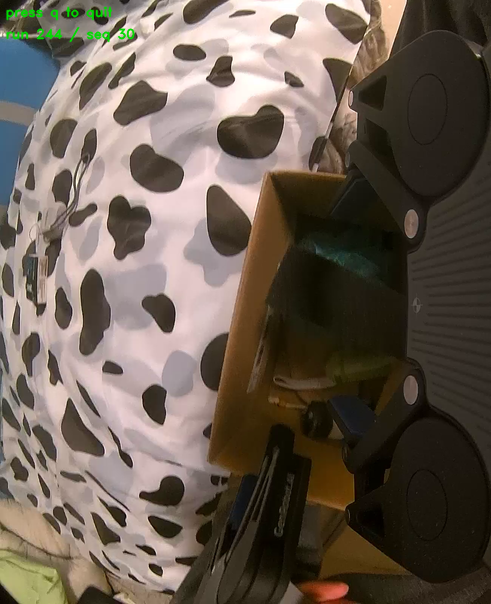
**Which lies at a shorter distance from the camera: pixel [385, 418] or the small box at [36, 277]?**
pixel [385, 418]

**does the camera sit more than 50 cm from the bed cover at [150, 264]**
no

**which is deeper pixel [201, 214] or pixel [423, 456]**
pixel [201, 214]

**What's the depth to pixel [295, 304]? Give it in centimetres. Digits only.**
18.2

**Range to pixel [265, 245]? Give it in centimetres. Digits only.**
22.2

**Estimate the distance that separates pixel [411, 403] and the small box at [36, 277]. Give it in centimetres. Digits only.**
46.4

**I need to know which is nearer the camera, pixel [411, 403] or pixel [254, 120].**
pixel [411, 403]

